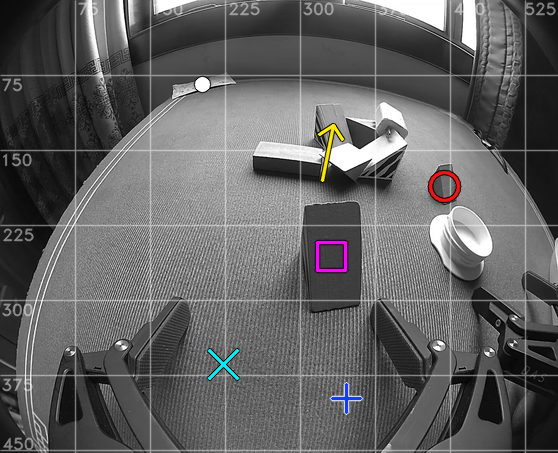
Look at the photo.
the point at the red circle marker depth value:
160 mm
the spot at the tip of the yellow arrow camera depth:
194 mm
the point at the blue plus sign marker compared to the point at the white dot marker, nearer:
the point at the blue plus sign marker
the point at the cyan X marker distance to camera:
94 mm
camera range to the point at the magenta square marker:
107 mm
